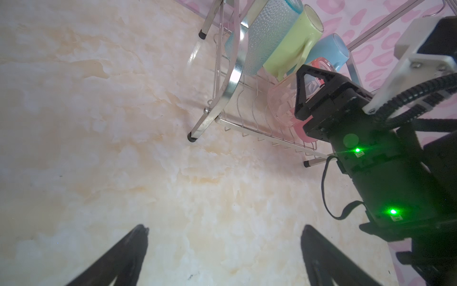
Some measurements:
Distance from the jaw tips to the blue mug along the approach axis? 11.5 in.
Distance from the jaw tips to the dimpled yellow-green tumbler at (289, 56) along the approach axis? 11.1 in.
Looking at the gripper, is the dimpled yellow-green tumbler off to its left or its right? Right.
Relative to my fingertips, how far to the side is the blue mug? Right: 8.6 in.
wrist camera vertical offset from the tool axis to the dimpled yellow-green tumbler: Up: 3.5 in.
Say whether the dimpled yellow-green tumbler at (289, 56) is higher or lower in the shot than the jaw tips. Higher.
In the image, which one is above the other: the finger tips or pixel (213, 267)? The finger tips.
